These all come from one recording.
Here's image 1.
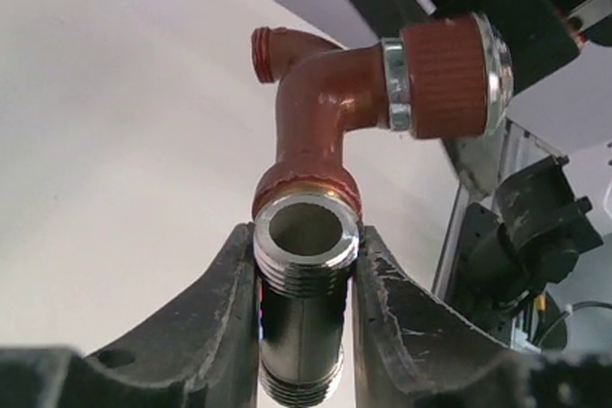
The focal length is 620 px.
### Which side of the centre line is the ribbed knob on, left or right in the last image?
Right

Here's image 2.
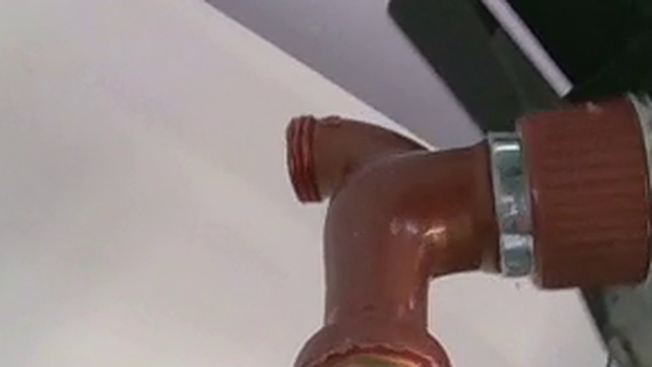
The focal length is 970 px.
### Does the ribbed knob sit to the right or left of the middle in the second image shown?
Right

